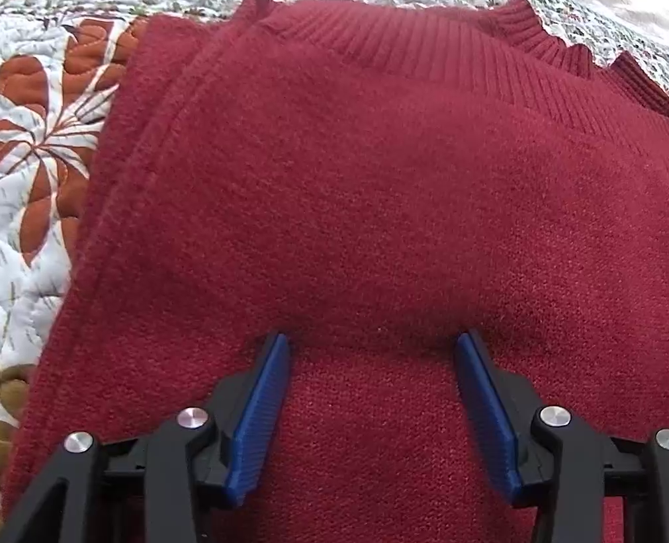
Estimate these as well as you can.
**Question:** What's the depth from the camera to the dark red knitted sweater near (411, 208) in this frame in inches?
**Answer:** 5.1 inches

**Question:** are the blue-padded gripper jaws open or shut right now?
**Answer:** Open, well apart

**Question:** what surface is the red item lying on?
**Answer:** It's lying on a white quilted cover with a rust-coloured floral or leaf pattern.

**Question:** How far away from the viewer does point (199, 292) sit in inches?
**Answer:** 4.4 inches

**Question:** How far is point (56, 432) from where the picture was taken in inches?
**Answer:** 3.5 inches

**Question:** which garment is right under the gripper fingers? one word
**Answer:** Sweater

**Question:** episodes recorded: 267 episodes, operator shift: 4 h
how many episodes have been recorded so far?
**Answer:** 267 episodes

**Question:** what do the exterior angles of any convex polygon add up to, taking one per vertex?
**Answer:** They always add up to 360 degrees.

